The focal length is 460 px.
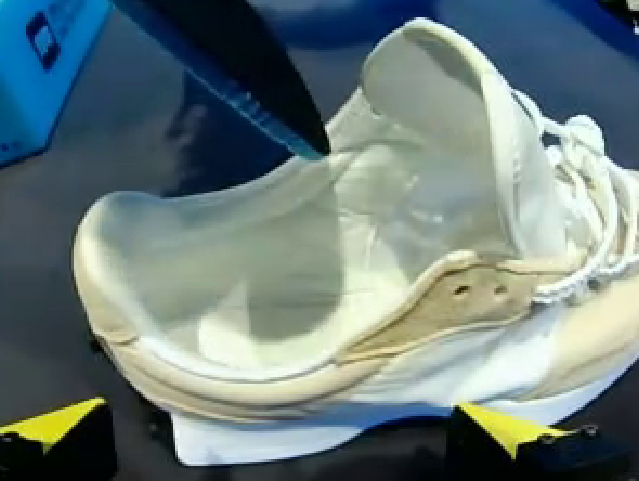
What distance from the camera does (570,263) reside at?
0.129m

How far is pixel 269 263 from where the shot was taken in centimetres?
17.7

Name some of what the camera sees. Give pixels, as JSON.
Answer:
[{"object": "shoe", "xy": [395, 289]}]

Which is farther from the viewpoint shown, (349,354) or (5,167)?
(5,167)

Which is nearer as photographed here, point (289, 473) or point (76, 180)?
point (289, 473)

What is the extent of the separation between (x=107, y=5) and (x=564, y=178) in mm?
663

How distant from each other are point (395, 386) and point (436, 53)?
0.095 metres

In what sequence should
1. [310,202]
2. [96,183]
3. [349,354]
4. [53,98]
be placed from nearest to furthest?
[349,354], [310,202], [96,183], [53,98]

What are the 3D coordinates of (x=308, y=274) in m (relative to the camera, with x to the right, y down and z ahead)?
(-0.004, 0.013, 0.180)

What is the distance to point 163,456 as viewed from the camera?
19.4cm

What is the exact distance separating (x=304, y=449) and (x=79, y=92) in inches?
16.89

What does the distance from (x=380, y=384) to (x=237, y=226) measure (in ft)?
0.264

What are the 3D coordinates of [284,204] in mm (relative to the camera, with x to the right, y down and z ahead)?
(-13, -14, 175)

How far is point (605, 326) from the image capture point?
0.511 feet

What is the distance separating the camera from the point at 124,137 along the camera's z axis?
14.05 inches

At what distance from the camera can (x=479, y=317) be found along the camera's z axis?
0.123 metres

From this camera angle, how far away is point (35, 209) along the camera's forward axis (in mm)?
316

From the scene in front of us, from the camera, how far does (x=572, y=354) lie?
0.155m
